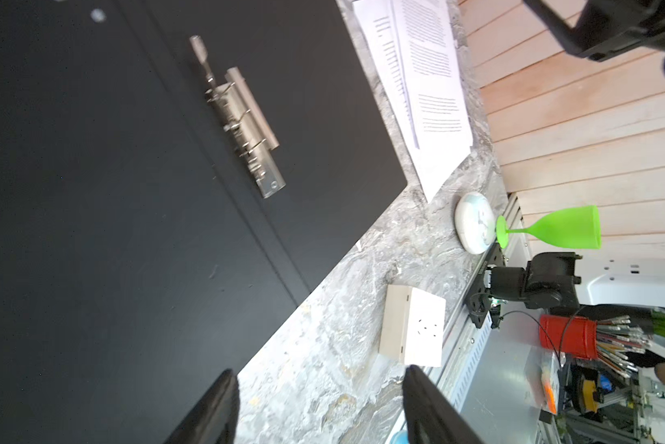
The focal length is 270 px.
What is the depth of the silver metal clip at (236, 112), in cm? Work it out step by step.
Actual size ≈ 3.4 cm
Edge pixels: (223, 120), (256, 102)
Apparent size = sqrt((256 - 223)^2 + (120 - 102)^2) = 38 px
Distance = focal length * actual size / apparent size = 270 * 3.4 / 38 = 24.2 cm
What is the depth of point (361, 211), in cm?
35.0
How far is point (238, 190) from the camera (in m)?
0.248
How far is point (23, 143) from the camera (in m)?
0.165
